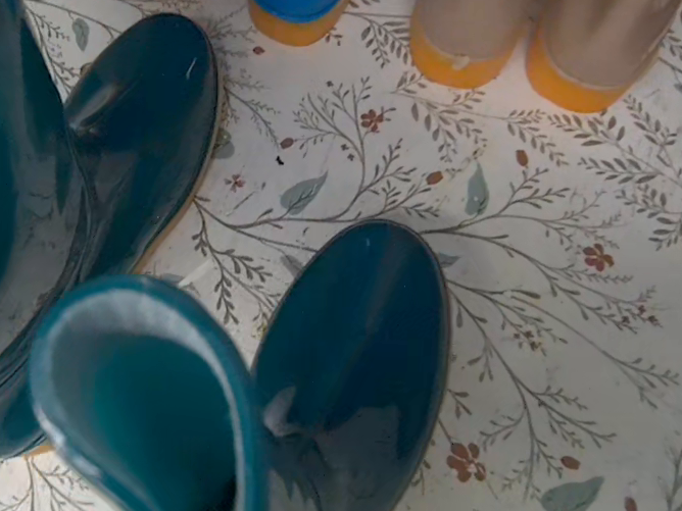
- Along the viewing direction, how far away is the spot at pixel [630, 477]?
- 363 millimetres
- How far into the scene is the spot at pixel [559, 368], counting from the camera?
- 377 millimetres
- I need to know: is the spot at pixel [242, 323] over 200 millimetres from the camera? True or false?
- True
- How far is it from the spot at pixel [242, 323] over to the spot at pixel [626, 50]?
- 228 millimetres
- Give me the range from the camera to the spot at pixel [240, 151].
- 395 millimetres
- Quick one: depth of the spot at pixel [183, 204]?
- 366 millimetres
